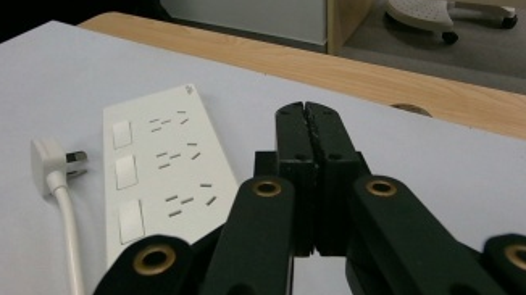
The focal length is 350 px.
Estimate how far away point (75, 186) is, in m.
0.273
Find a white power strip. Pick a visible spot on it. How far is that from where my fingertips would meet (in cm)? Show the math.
Where the fingertips would meet: pixel (301, 129), depth ~ 11.2 cm
White power strip: pixel (170, 186), depth ~ 23.3 cm
Forward = object depth - fingertip depth = 23.3 - 11.2 = 12.1 cm
Right of the fingertips ~ -7.7 cm
Down from the fingertips ~ 4.5 cm
Straight-line distance = sqrt(forward**2 + right**2 + down**2) = sqrt(12.1**2 + (-7.7)**2 + 4.5**2) = 15.0 cm
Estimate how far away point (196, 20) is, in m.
1.732
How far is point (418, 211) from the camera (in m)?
0.064
